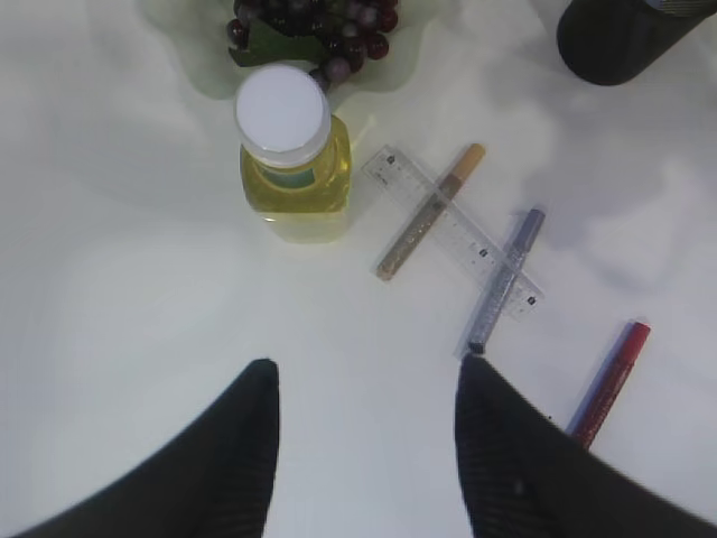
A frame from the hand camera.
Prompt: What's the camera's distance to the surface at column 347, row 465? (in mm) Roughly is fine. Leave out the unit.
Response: 407

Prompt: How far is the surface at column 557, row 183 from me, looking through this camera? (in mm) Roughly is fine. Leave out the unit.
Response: 439

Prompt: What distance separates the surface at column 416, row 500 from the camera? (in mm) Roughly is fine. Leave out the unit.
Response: 406

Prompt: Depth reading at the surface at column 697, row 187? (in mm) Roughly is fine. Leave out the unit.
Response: 442

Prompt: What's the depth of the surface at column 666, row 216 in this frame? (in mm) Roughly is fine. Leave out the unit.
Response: 439

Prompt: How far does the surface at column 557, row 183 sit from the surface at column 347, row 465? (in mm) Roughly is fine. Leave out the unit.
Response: 271

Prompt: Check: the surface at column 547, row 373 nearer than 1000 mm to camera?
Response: yes

